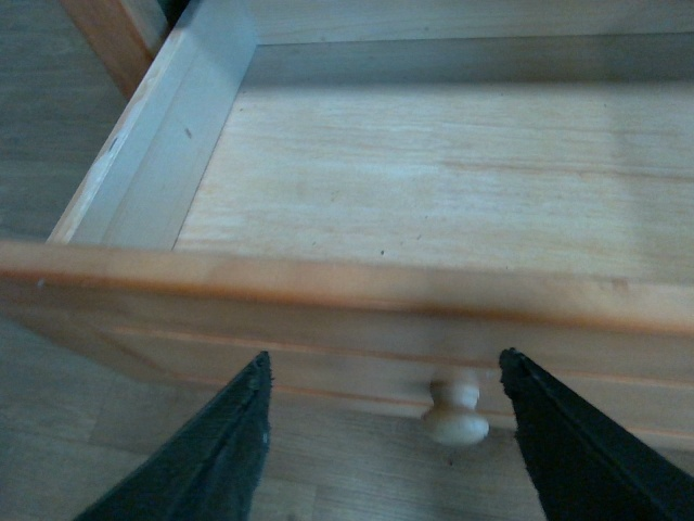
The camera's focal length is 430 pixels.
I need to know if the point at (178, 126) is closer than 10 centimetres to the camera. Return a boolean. false
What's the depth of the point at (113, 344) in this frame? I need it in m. about 0.190 metres
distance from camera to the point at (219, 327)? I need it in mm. about 149 millimetres
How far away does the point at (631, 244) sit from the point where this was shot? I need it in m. about 0.234 metres
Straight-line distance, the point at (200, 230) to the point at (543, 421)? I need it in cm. about 23.2 centimetres
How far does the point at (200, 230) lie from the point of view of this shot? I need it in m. about 0.269 metres
